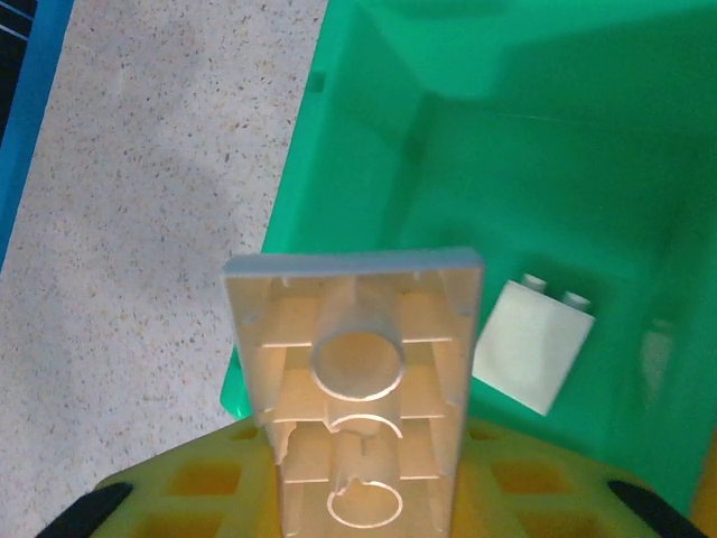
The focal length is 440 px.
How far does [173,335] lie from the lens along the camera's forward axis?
0.876ft

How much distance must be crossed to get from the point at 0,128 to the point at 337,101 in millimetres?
431

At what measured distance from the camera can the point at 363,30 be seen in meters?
0.134

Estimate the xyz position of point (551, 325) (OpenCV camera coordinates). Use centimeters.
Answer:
(6.7, 1.8, 15.2)

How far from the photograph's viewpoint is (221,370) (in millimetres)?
247

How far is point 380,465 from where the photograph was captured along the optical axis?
0.226ft

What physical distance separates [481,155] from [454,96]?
27 millimetres

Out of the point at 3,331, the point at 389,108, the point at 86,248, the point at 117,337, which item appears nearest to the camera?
the point at 389,108

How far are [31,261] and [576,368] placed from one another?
396mm

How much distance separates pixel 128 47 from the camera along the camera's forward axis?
31.3 centimetres

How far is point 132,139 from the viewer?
0.990ft

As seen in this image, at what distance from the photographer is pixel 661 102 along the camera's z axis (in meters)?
0.139

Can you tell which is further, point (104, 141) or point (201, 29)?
point (104, 141)

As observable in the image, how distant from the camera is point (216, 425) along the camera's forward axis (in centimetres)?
24.5

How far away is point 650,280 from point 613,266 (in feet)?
0.041

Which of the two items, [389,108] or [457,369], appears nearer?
[457,369]

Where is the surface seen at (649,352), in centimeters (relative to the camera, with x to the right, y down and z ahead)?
(9.5, 2.6, 14.3)

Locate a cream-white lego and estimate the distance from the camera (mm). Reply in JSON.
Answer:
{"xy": [356, 376], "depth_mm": 62}
